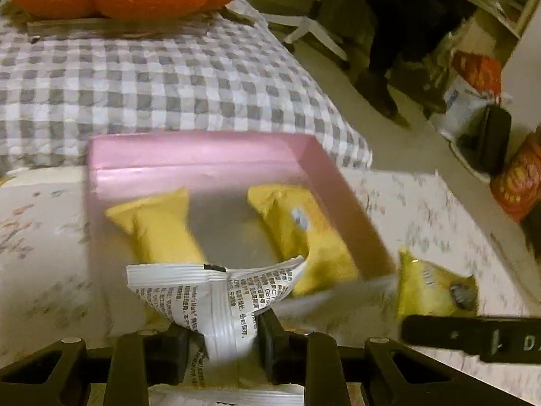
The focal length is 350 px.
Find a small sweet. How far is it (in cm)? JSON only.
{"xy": [299, 227], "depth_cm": 29.6}
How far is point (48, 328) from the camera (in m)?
0.233
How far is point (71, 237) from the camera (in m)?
0.285
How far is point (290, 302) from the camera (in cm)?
25.2
